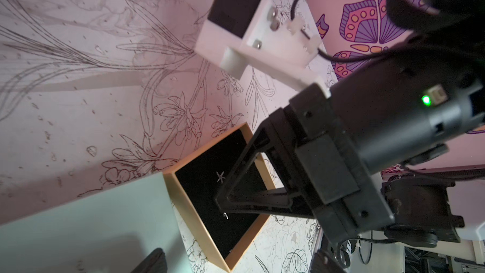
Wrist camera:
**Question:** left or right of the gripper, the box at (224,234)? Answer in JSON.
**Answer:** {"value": "left"}

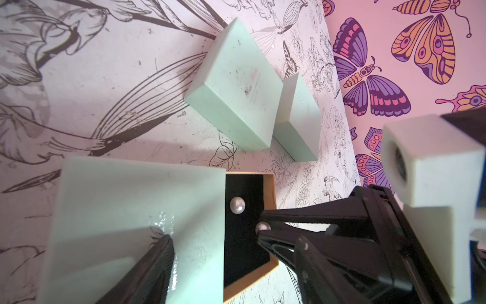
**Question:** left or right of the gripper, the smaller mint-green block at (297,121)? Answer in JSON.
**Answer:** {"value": "right"}

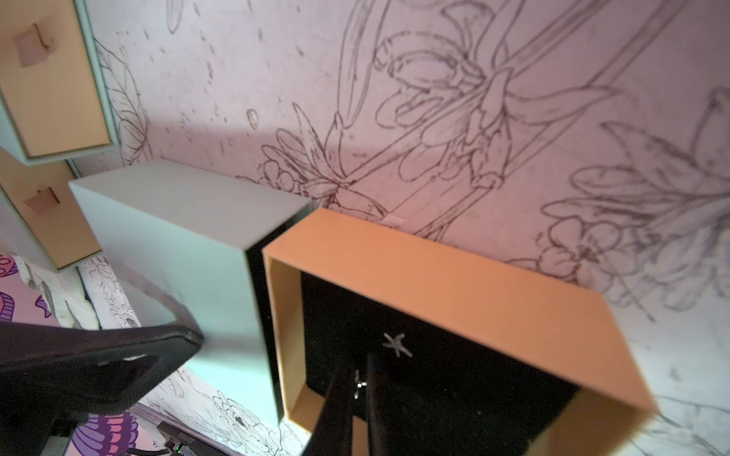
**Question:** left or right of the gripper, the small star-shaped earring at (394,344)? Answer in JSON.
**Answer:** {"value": "right"}

